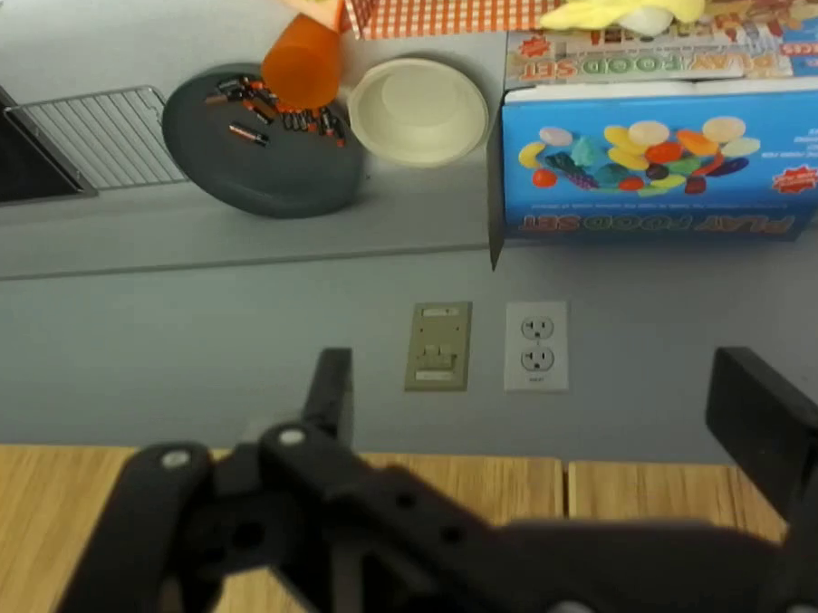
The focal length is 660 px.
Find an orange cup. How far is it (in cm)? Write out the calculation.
Pixel: (300, 63)
Opposite edges: (286, 102), (327, 28)
Apparent span = sqrt((327 - 286)**2 + (102 - 28)**2) = 85 px
True span ~ 8.7 cm
Distance = focal length * true span / apparent span = 660 * 8.7 / 85 = 67.6 cm
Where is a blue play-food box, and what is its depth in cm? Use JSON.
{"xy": [710, 157], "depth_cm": 57.6}
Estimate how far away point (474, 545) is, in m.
0.083
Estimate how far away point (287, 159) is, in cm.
88.7
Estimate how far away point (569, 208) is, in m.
0.658
